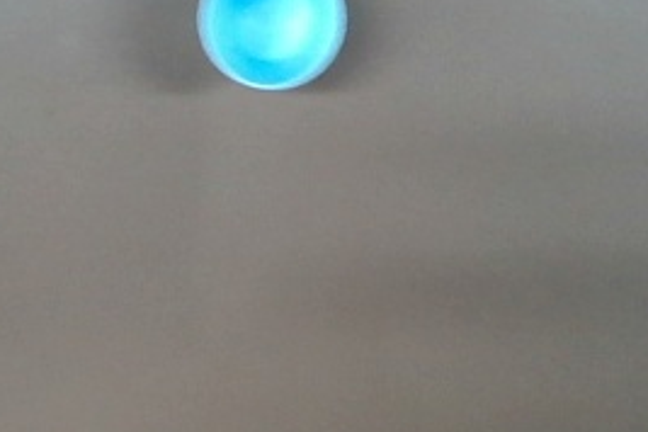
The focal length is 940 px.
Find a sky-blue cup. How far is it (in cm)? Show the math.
Location: (270, 8)
Edges: (197, 19), (345, 19)
Span in pixels = 345 − 197 = 148 px
Actual span ≈ 8.5 cm
Distance = focal length × actual span / span in pixels = 940 × 8.5 / 148 = 54.0 cm
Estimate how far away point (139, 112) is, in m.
0.623
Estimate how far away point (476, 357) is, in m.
0.656
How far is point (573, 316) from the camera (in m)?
0.646
